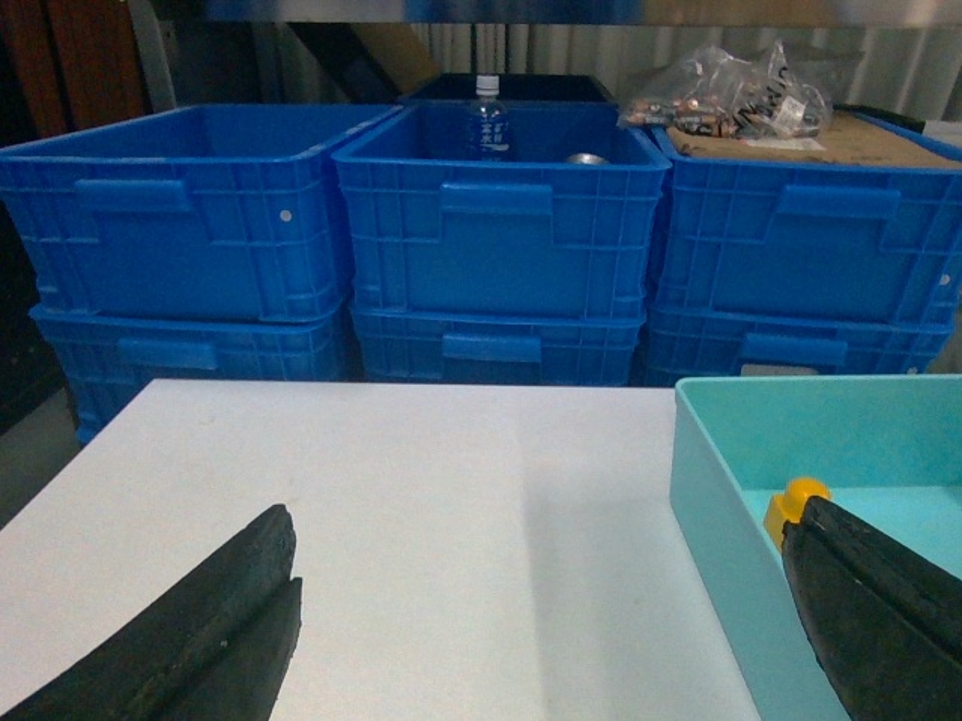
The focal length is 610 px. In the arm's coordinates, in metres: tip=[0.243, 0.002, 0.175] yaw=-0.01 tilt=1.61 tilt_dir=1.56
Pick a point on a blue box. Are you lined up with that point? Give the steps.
Blue box: at (722, 512)
Spot straight below the gripper: below the picture
Gap right in the picture ≈ 0.127 m
Gap up in the picture ≈ 0.199 m
Picture right, in the arm's axes = (cos(yaw), sin(yaw)) = (cos(-0.01), sin(-0.01)) = (1.000, -0.010)
Picture up, in the arm's axes = (-sin(yaw), cos(yaw)) = (0.010, 1.000)
Move = gap right × picture right + gap up × picture up = 0.127 × (1.000, -0.010) + 0.199 × (0.010, 1.000) = (0.129, 0.198) m
New position = tip + move = (0.243, 0.002) + (0.129, 0.198) = (0.372, 0.200) m
Distance to move = √(0.129² + 0.198²) = 0.236 m
Lined up (within 0.02 m)? 0.236 ≥ 0.02, so no
